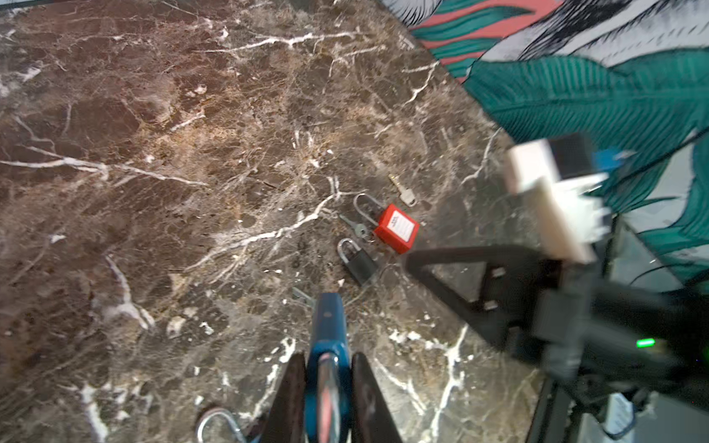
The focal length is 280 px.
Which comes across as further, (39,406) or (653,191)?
(653,191)

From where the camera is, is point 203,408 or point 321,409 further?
point 203,408

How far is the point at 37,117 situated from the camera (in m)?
0.239

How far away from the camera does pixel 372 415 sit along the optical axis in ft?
0.216

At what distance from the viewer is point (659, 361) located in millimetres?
177

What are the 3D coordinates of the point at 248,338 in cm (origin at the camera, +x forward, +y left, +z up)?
(25.5, 9.9, -10.0)

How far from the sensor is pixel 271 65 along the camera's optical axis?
1.281ft

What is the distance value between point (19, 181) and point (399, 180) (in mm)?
406

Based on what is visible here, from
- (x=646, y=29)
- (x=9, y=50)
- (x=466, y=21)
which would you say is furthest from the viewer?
(x=466, y=21)

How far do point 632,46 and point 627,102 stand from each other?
0.085m

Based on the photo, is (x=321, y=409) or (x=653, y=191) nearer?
(x=321, y=409)

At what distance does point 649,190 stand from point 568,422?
0.444 m

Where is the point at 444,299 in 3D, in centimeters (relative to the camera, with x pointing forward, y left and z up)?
(21.9, -6.5, -5.3)

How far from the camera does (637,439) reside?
0.411m

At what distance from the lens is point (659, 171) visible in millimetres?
549

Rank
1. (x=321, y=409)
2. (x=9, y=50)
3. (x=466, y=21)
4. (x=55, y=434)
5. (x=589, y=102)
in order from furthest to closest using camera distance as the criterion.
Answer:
(x=466, y=21), (x=589, y=102), (x=9, y=50), (x=55, y=434), (x=321, y=409)

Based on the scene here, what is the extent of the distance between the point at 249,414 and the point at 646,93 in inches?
28.14

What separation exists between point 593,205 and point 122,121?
420mm

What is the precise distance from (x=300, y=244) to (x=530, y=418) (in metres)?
0.324

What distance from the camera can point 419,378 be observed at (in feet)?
1.034

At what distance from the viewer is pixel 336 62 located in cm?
45.2

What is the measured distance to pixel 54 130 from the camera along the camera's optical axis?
0.242 metres

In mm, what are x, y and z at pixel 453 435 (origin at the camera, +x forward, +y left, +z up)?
(308, -98, -202)
